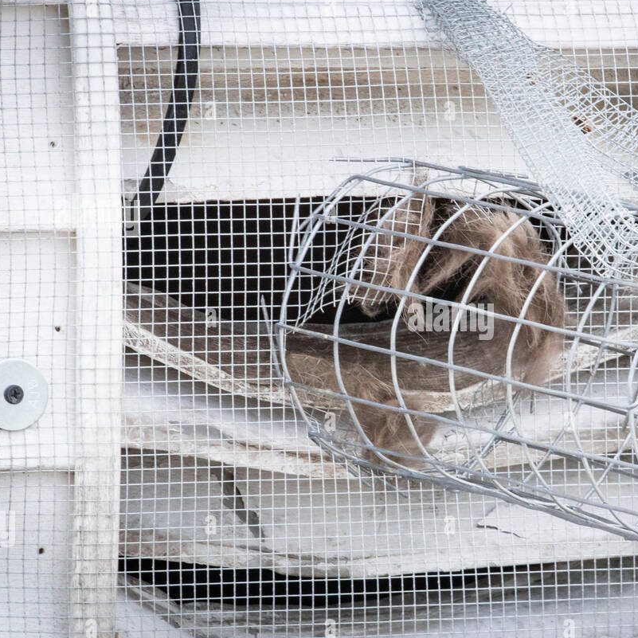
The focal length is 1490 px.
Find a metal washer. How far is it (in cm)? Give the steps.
Position in the image: (2, 405)
Edges: (9, 429), (18, 358)
Span in the image = sqrt((18 - 9)^2 + (429 - 358)^2) = 72 px
Real span: about 3.8 cm
Depth = focal length * real span / span in the image = 1490 * 3.8 / 72 = 78.6 cm
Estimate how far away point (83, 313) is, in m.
0.789
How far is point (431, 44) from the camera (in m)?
0.802
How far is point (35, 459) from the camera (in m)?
0.792
